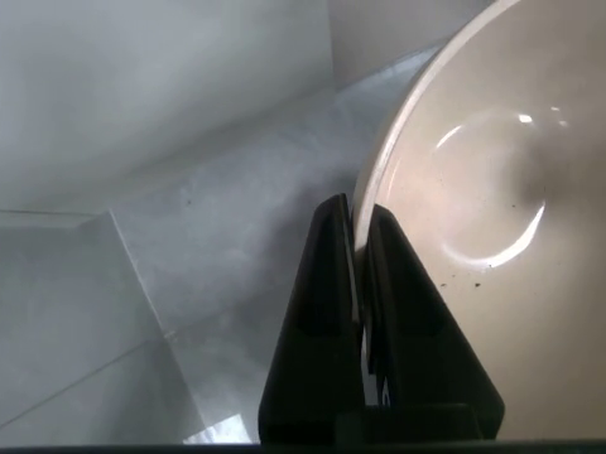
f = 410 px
The vector from the bowl seen at (527, 227) to point (562, 67) has a length of 6.8 cm.
The vector from point (304, 138) to point (527, 150) has a length of 55.2 cm.
The vector from point (455, 115) to point (278, 58) has a length of 29.3 cm.
